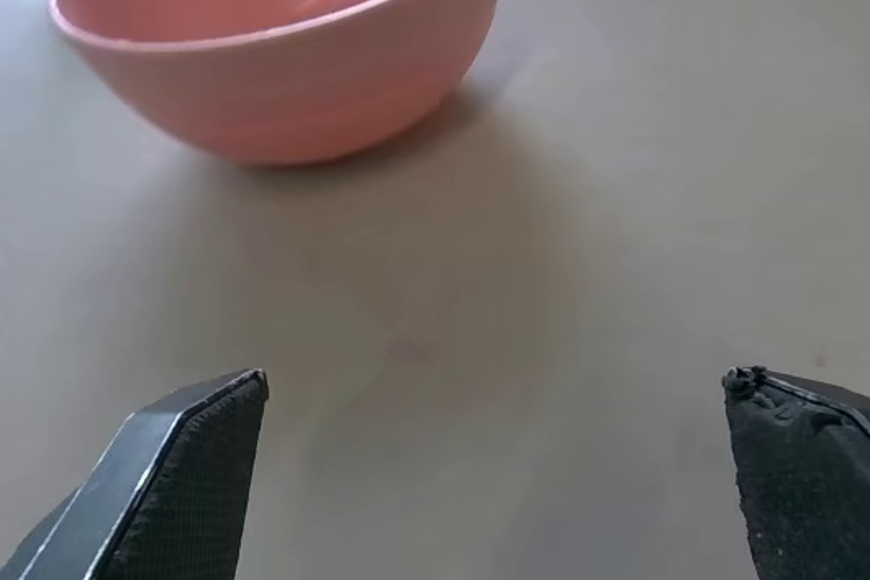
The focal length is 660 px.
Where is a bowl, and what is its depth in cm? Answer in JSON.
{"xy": [276, 46], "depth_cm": 14.0}
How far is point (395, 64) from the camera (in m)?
0.157
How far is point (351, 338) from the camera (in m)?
0.152
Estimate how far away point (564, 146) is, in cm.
18.6
